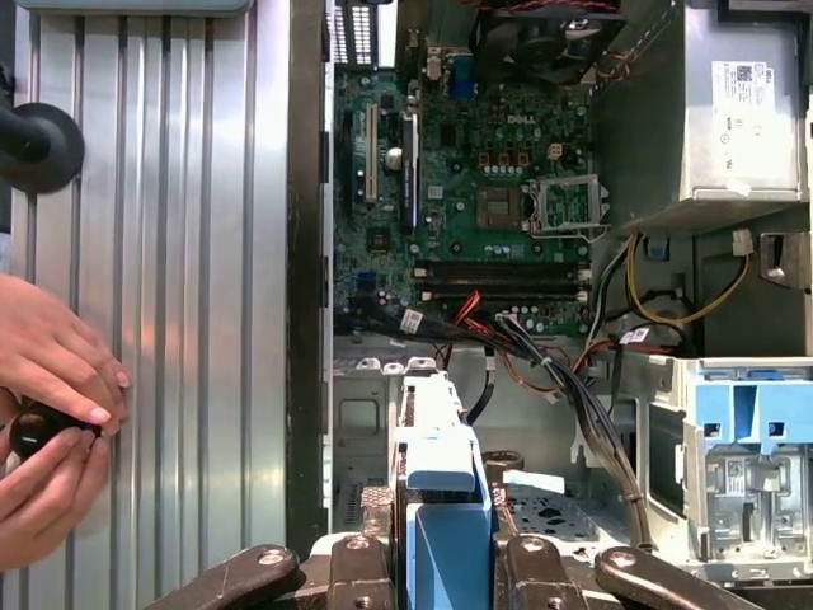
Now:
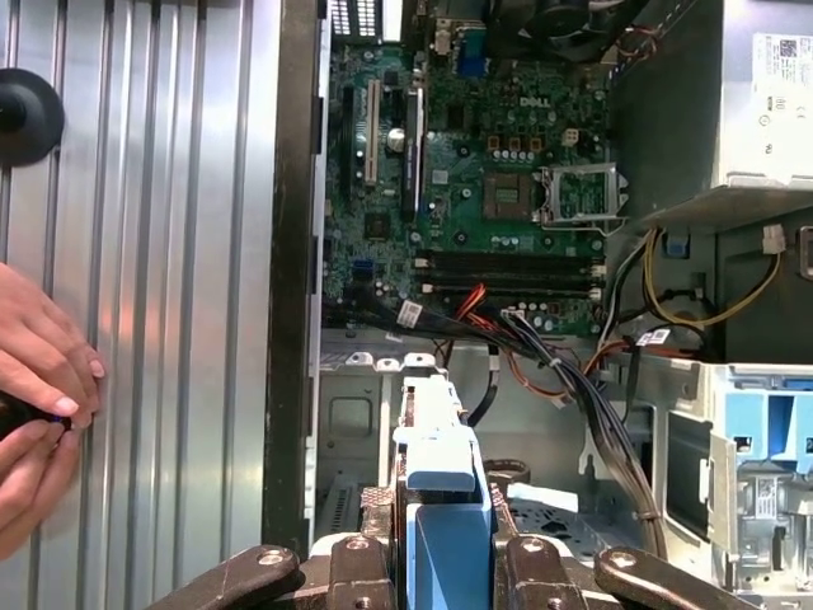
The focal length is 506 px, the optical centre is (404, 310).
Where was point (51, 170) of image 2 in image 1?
[73, 196]
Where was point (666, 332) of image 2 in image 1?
[645, 330]
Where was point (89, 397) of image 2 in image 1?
[117, 405]
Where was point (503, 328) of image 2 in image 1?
[498, 331]
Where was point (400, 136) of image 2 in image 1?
[397, 154]
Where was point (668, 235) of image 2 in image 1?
[649, 239]
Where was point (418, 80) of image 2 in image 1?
[412, 106]
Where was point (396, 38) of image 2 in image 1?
[391, 64]
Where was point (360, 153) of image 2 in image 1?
[360, 172]
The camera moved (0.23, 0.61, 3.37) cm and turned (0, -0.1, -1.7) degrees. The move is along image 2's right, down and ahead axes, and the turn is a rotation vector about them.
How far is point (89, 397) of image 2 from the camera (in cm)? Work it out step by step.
In image 1: (117, 405)
Lens distortion: small
Corrected for the turn = (117, 405) rotated by (0, 0.1, 1.7) degrees = (115, 396)
Disparity in x = 115 - 89 = 26 px
Pixels from centre = 115 - 404 = -289 px
Depth = (focal length * move right - pixels from centre * move ahead) / disparity = (506 * 0.23 - (-289) * 3.37) / 26 = (116.38 - (-973.93)) / 26 = 1090.31 / 26 = 41.9 cm
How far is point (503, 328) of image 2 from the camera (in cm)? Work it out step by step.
In image 1: (498, 331)
Lens distortion: small
Corrected for the turn = (498, 331) rotated by (0, 0.1, 1.7) degrees = (498, 334)
Disparity in y = 334 - 328 = 6 px, too small to triangulate
Estimated depth ≈ 38.0 cm
